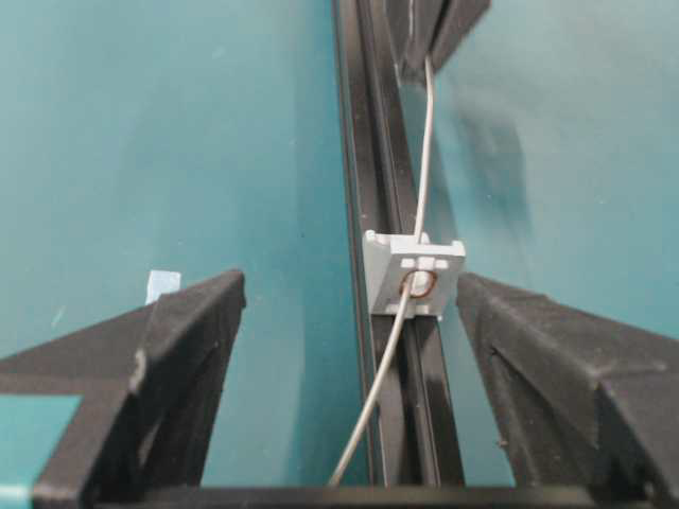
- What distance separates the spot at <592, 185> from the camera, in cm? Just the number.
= 29.4
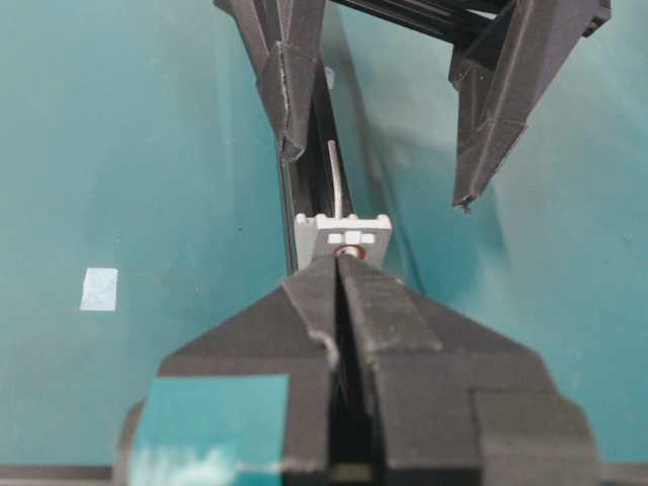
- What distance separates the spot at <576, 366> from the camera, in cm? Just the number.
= 22.8
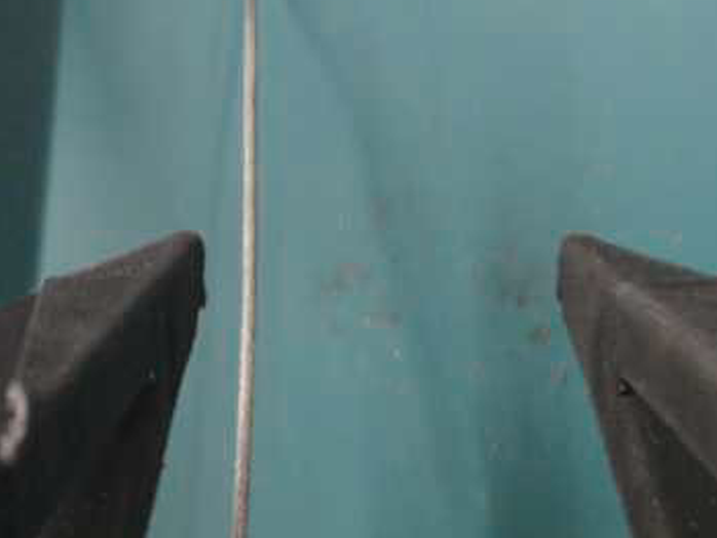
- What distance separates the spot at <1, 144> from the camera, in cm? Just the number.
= 24.5
